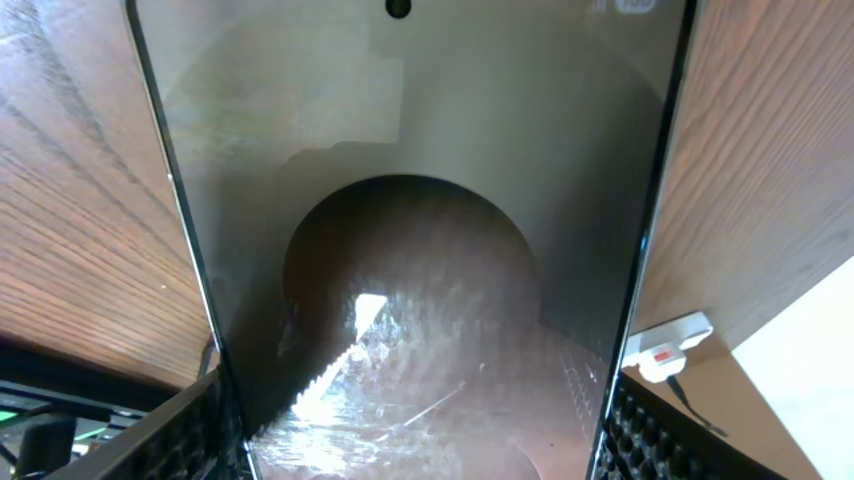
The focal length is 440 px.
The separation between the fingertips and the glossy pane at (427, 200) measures 4.6 cm.
